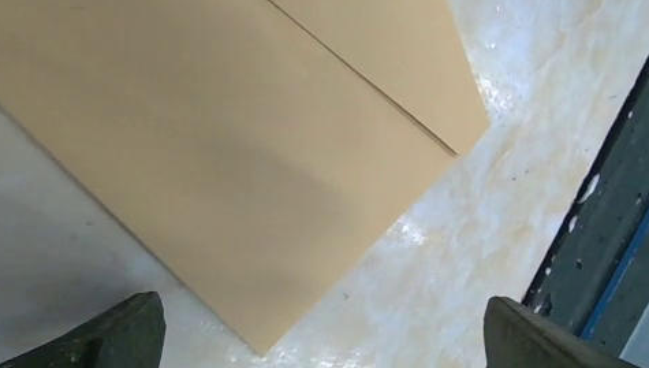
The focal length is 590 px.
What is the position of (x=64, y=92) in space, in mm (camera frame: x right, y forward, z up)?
(-54, 125, 19)

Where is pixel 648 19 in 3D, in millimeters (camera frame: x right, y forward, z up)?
(135, 253, 68)

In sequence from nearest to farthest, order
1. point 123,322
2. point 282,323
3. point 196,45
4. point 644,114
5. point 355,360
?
point 123,322 < point 196,45 < point 282,323 < point 355,360 < point 644,114

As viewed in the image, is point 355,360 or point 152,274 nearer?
point 152,274

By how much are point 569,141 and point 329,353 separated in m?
0.133

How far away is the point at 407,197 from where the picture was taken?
0.198 metres

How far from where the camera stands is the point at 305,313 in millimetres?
187

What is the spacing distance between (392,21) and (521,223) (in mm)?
114

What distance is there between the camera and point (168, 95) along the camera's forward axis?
0.456 feet

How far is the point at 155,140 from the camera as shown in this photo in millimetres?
140

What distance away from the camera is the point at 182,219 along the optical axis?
0.494 feet

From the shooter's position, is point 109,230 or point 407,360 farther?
point 407,360

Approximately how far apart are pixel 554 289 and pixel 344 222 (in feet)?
0.471

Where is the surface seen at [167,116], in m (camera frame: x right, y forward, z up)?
(-0.037, 0.140, 0.016)

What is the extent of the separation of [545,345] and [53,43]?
0.112m

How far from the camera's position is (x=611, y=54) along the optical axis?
0.244m

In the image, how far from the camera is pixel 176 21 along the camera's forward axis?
0.443ft

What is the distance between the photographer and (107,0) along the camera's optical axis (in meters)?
0.125

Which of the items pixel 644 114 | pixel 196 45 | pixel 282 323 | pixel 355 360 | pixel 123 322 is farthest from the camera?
pixel 644 114

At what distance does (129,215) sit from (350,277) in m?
0.080

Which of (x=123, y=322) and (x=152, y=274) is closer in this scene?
(x=123, y=322)

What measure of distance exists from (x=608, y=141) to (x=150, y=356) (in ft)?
0.722

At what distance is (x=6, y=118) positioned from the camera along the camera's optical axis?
120 millimetres
